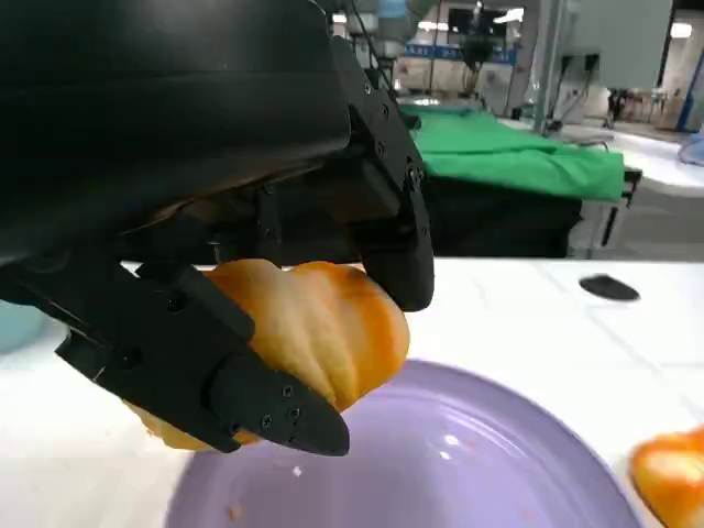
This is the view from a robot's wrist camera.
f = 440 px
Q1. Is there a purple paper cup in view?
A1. No

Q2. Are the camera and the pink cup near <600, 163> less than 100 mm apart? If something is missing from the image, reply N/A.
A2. N/A

